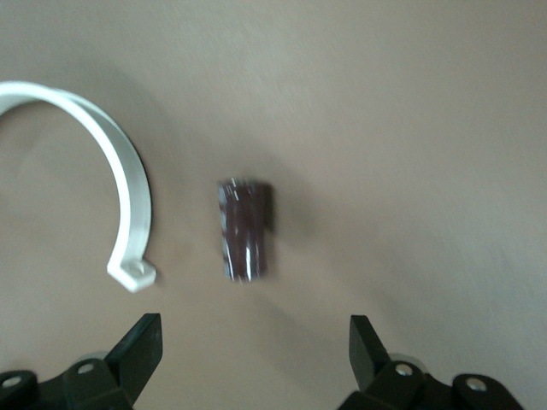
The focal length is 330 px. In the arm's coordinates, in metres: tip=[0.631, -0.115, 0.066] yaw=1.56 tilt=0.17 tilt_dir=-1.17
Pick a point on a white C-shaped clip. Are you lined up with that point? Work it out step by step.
White C-shaped clip: at (128, 196)
Spot straight below the gripper: (277, 280)
Offset right in the picture ≈ -0.093 m
Offset up in the picture ≈ 0.063 m
Picture right, in the arm's axes = (cos(yaw), sin(yaw)) = (cos(1.56), sin(1.56)) = (0.011, 1.000)
Picture up, in the arm's axes = (-sin(yaw), cos(yaw)) = (-1.000, 0.011)
Move = offset right × picture right + offset up × picture up = -0.093 × (0.011, 1.000) + 0.063 × (-1.000, 0.011) = (-0.064, -0.092) m
Target = tip + move = (0.631, -0.115) + (-0.064, -0.092) = (0.567, -0.207) m
Distance to move = √((-0.064)² + (-0.092)²) = 0.112 m
Lined up (within 0.02 m)? 0.112 ≥ 0.02, so no
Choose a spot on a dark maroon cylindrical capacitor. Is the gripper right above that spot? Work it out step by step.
Dark maroon cylindrical capacitor: at (245, 230)
Spot straight below the gripper: (277, 280)
Offset right in the picture ≈ -0.014 m
Offset up in the picture ≈ 0.043 m
Picture right, in the arm's axes = (cos(yaw), sin(yaw)) = (cos(1.56), sin(1.56)) = (0.011, 1.000)
Picture up, in the arm's axes = (-sin(yaw), cos(yaw)) = (-1.000, 0.011)
Move = offset right × picture right + offset up × picture up = -0.014 × (0.011, 1.000) + 0.043 × (-1.000, 0.011) = (-0.043, -0.014) m
Target = tip + move = (0.631, -0.115) + (-0.043, -0.014) = (0.588, -0.129) m
Distance to move = √((-0.043)² + (-0.014)²) = 0.045 m
Lined up (within 0.02 m)? 0.045 ≥ 0.02, so no
